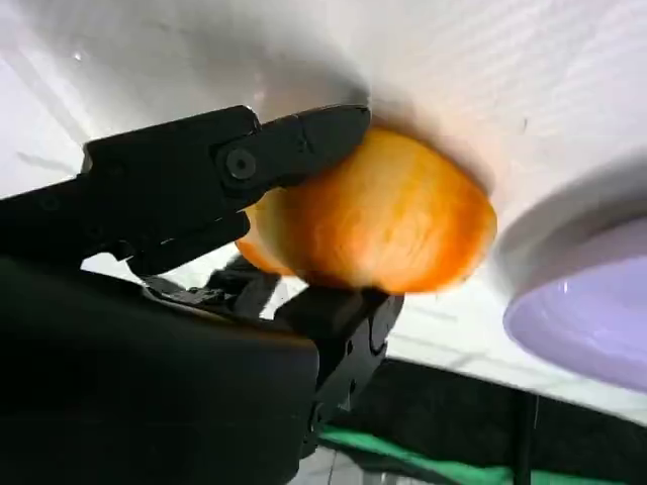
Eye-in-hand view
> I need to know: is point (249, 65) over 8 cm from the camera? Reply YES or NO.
YES
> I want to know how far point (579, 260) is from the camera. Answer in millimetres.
135 mm
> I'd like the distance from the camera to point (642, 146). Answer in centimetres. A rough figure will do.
11 cm
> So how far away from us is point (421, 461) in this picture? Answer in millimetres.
657 mm
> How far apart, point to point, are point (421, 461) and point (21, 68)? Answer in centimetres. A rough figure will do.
72 cm
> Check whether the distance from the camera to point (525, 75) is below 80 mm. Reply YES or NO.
NO
